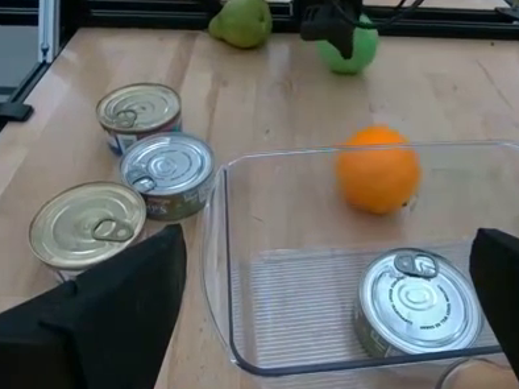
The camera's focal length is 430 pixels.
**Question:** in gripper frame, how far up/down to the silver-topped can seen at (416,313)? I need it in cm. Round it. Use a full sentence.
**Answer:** For the arm to point straight at the silver-topped can seen at (416,313), its up/down shift in gripper coordinates is 13cm down.

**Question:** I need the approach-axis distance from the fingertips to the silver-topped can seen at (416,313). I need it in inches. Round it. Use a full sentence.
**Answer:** Along the gripper's pointing direction, the silver-topped can seen at (416,313) lies ahead of the fingertips by 5in.

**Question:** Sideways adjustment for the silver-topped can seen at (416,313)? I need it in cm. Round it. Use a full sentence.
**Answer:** In the left-right direction, the silver-topped can seen at (416,313) is displaced from the claw by 8cm to the right.

